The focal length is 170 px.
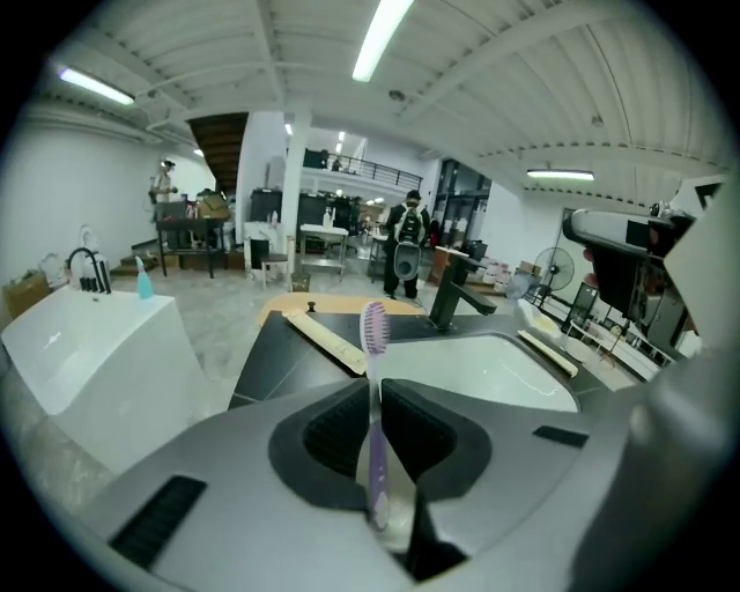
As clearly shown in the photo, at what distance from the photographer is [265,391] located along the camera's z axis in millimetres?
193

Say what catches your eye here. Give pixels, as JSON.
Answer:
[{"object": "pale cup", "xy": [394, 523]}, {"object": "purple toothbrush", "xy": [372, 347]}]

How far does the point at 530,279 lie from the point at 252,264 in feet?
17.483

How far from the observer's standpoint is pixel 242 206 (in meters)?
2.364

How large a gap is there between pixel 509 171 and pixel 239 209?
5.389m

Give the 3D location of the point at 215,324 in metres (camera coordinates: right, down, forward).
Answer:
(-1.529, 0.298, 1.363)

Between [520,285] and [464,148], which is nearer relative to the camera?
[464,148]

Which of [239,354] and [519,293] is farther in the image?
[519,293]

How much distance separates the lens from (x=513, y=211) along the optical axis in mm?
3701

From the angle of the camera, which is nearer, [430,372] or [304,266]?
[430,372]

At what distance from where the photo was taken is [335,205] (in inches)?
135.99

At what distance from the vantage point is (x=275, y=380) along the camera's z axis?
21.2 centimetres

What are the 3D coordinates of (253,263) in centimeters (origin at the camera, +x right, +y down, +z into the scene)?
(-171.5, -44.9, 224.0)

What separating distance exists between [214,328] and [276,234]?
1.448 meters

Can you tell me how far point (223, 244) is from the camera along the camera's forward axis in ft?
7.656

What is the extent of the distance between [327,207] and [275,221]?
0.931 m

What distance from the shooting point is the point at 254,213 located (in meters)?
2.442

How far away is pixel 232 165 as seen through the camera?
8.658 ft
